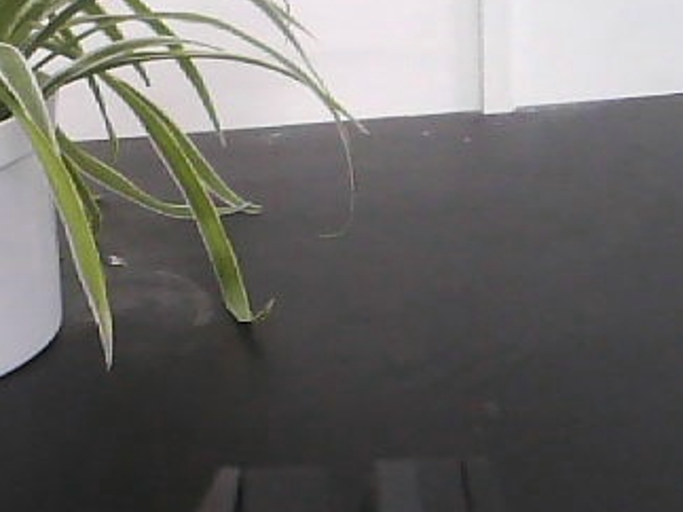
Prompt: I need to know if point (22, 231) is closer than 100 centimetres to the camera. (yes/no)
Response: yes

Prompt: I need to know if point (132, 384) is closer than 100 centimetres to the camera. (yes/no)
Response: yes

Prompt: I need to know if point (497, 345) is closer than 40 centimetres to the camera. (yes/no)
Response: no

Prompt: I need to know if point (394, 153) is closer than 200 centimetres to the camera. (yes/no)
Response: yes

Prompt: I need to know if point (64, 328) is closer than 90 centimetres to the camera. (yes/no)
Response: yes

